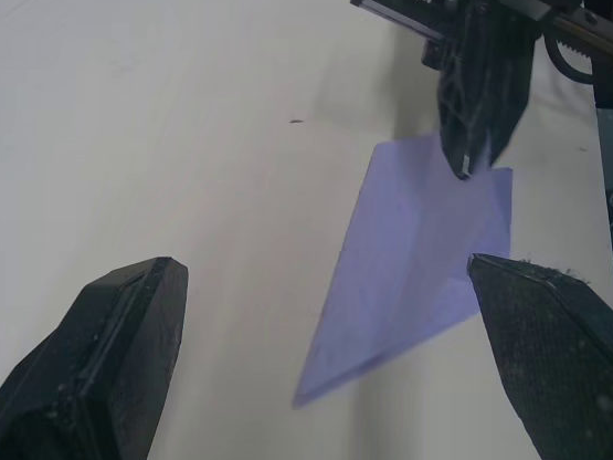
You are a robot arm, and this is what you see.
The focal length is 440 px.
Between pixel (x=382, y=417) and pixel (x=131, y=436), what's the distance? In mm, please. ~116mm
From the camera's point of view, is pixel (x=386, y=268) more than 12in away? nope
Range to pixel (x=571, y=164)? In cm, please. Roughly 24.4cm from the viewpoint.
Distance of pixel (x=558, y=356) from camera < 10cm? yep
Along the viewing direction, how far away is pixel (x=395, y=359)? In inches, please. About 6.8in.
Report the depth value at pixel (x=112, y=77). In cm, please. Close to 26.2cm.
